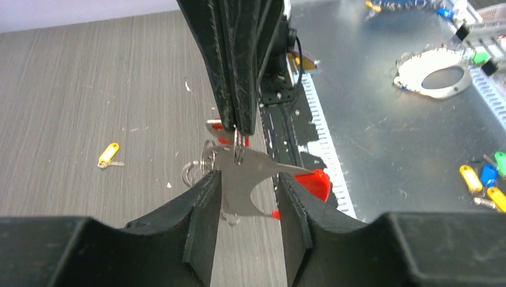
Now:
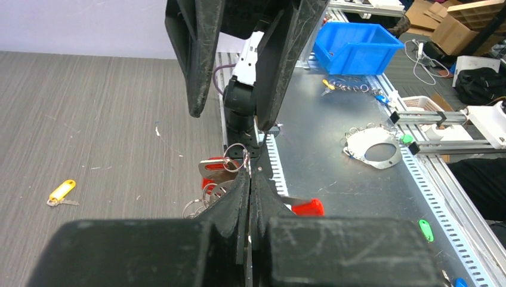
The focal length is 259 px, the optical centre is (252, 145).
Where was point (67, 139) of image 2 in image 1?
[105, 104]
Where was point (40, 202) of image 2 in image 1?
[92, 166]
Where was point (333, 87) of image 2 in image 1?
[379, 8]
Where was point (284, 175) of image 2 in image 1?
[325, 117]
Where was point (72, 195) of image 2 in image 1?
[118, 157]
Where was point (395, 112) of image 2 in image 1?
[464, 26]
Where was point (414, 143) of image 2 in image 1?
[490, 62]
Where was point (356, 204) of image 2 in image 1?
[412, 141]
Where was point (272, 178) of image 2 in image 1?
[312, 121]
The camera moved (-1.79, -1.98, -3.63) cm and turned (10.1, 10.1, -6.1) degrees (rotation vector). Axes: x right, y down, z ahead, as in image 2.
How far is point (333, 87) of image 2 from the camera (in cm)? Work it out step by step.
In image 1: (379, 8)
Lens distortion: small
With the camera's turn undone = (379, 8) rotated by (-10.1, -10.1, 6.1) degrees = (330, 79)
Disparity in y = 79 − 87 = -8 px, too small to triangulate
Estimated depth ≈ 80.5 cm
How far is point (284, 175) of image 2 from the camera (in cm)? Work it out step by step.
In image 1: (325, 117)
Lens distortion: small
With the camera's turn undone = (325, 117) rotated by (-10.1, -10.1, 6.1) degrees = (278, 168)
Disparity in y = 168 − 175 = -7 px, too small to triangulate
Estimated depth ≈ 58.4 cm
